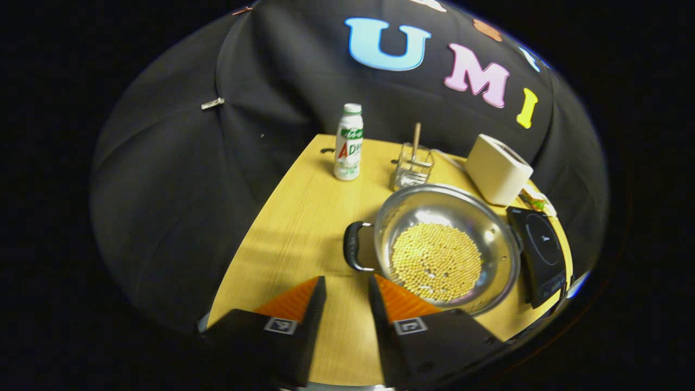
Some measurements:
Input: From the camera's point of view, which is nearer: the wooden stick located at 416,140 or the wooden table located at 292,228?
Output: The wooden table
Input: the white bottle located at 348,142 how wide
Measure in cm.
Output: 5.5 centimeters
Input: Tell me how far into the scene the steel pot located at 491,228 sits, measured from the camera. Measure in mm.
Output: 268 millimeters
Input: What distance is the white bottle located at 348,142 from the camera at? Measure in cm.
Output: 34.8 centimeters
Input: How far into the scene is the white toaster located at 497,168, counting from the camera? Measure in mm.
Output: 374 millimeters
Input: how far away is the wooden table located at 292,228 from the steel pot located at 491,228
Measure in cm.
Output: 39.1 centimeters
